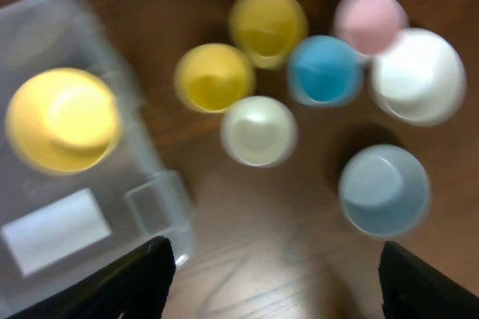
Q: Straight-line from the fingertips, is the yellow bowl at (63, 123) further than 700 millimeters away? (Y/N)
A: N
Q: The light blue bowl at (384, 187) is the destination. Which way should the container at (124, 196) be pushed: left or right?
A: Right
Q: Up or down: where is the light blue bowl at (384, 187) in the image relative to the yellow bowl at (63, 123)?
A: Down
